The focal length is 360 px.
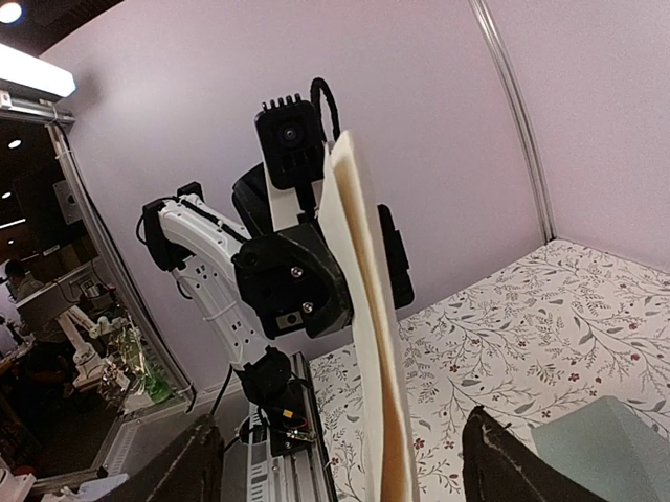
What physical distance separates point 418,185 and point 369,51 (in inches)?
12.62

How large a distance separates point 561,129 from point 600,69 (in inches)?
7.67

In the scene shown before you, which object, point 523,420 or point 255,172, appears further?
point 523,420

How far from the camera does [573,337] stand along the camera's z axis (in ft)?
1.617

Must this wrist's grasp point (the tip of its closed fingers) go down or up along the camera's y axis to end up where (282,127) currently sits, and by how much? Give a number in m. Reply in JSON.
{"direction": "up", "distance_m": 0.122}

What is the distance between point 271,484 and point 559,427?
421mm

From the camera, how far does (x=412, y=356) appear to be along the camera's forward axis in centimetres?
64.8

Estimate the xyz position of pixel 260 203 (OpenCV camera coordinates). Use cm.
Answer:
(-6.1, -3.6, 28.2)

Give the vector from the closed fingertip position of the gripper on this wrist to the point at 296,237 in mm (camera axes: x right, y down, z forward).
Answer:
(-22, -58, 95)

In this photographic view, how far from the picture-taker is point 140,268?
2.320 ft

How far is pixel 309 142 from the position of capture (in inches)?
8.05

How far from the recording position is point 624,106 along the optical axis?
0.477 metres

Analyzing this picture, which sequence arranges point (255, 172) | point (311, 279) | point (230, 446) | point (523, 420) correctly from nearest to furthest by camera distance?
point (311, 279) < point (255, 172) < point (523, 420) < point (230, 446)

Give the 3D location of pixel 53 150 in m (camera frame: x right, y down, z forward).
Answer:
(-0.668, -0.233, 0.639)

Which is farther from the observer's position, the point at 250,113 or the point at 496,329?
the point at 250,113

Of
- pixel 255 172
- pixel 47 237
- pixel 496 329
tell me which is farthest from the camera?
pixel 47 237

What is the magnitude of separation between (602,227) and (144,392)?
119.0 cm

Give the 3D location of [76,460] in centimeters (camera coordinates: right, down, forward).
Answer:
(-187.3, 153.4, 178.1)

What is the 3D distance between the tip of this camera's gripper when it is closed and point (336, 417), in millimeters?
528

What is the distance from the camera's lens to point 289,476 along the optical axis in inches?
18.39

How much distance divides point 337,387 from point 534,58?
0.831 m

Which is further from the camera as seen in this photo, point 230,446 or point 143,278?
point 143,278

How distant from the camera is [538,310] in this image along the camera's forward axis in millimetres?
600

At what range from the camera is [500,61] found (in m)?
0.739

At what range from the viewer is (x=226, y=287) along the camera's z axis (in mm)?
532

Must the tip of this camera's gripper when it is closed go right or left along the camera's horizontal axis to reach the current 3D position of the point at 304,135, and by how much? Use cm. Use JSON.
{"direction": "left", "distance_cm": 2.0}

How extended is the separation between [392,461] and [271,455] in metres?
0.524
